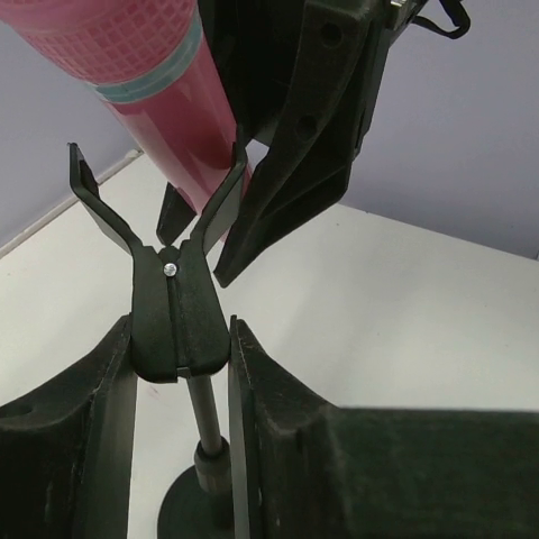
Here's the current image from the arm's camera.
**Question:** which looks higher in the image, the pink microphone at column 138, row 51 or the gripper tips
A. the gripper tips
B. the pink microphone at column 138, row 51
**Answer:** B. the pink microphone at column 138, row 51

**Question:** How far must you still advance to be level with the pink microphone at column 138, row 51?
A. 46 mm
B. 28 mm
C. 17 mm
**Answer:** C. 17 mm

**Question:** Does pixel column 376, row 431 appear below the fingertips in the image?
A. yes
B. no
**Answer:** A. yes

